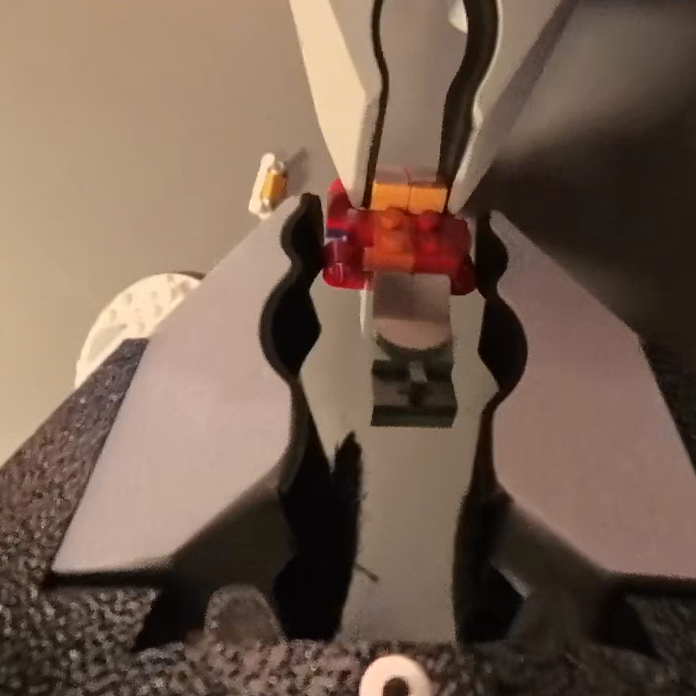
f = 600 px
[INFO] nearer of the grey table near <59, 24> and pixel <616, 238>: pixel <616, 238>
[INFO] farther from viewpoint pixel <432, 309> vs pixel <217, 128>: pixel <217, 128>
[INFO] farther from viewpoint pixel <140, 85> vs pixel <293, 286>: pixel <140, 85>
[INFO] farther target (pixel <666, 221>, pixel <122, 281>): pixel <122, 281>
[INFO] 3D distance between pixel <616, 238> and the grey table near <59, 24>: 27.4 cm
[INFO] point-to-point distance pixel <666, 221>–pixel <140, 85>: 20.8 cm
